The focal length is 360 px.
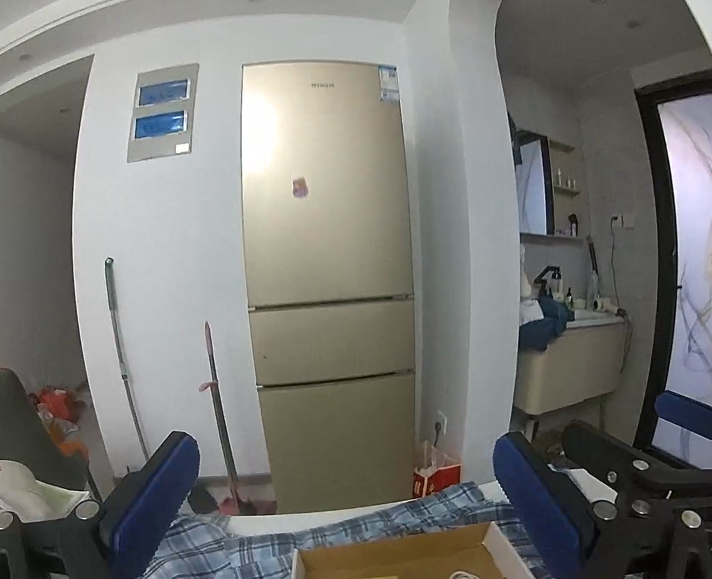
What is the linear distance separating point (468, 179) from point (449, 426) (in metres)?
1.035

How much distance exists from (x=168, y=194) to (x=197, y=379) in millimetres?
861

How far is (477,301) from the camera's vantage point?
1281mm

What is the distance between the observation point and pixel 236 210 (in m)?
1.484

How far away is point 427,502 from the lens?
1.483 feet

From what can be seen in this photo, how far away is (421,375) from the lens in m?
1.738

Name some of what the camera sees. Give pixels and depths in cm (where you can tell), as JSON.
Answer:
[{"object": "gold fridge", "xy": [330, 287], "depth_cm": 107.9}, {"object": "broom", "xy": [221, 414], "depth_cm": 120.3}, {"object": "grey chair", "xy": [2, 426]}, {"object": "mop", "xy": [123, 357], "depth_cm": 138.9}, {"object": "open cardboard box", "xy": [510, 571], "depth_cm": 27.1}]

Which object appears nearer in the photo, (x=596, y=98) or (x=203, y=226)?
(x=203, y=226)

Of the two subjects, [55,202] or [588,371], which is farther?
[55,202]

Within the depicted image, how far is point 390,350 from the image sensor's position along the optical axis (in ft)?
3.716

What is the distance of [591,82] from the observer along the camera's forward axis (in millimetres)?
1648

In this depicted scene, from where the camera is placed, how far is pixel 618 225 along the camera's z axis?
1677 millimetres

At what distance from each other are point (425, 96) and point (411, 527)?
1666mm

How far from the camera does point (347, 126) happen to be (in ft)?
3.467

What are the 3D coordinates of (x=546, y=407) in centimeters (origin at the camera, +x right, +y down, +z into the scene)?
(88.2, 51.5, 139.1)

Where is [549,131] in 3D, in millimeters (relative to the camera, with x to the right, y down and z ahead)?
(1181, -1007, 1803)

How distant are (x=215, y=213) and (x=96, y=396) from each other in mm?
1089

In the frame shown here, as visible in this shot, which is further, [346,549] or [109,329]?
[109,329]
